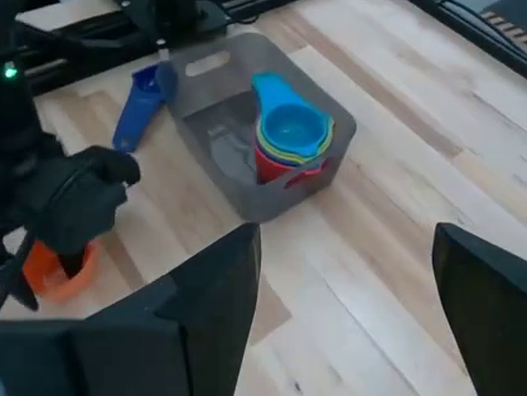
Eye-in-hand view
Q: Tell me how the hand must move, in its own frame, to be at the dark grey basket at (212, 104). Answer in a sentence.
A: It's 138 mm to the left, 51 mm down and 421 mm forward in the gripper's frame.
